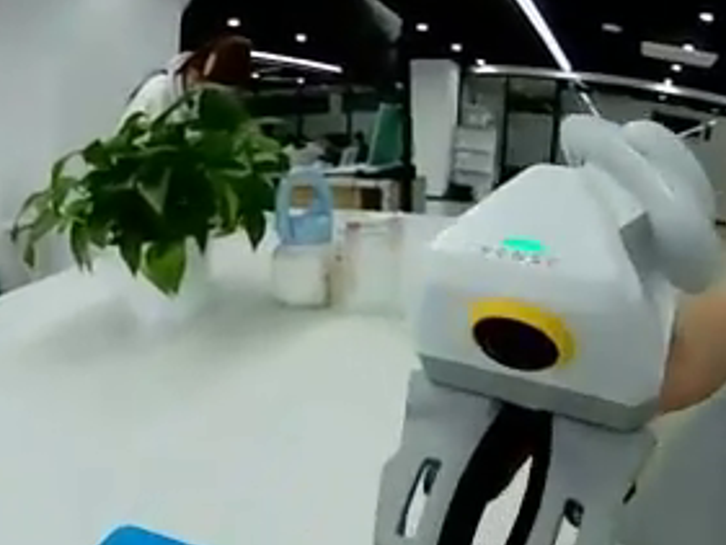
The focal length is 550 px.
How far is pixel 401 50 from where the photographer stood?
2.164 meters

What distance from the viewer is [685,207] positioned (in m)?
0.117

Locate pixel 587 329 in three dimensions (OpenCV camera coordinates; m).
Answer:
(0.052, 0.012, 0.118)

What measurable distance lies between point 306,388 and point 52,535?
0.982 feet

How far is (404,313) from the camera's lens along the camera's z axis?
78.2 centimetres

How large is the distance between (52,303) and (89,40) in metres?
2.456

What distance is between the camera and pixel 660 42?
4.156 metres

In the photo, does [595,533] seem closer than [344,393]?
Yes

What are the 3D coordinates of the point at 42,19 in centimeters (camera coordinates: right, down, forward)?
(-181.6, -156.4, 250.1)

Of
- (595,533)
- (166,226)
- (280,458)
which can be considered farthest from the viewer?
(166,226)

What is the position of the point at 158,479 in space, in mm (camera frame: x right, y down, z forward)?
(-170, 160, 399)

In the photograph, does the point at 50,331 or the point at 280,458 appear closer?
the point at 280,458

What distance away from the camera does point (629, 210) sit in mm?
122

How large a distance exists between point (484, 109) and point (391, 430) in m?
5.411

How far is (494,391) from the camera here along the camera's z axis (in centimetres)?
15.8

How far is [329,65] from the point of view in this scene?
508.8 cm

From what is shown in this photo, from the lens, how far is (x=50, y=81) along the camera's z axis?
8.322ft

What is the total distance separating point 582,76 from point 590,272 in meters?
5.626

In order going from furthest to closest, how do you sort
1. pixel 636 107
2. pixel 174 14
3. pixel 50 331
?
pixel 636 107 > pixel 174 14 > pixel 50 331

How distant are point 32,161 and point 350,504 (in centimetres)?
315.0

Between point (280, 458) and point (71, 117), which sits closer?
point (280, 458)

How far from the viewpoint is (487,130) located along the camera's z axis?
5.436 meters

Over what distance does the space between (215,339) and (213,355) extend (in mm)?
52
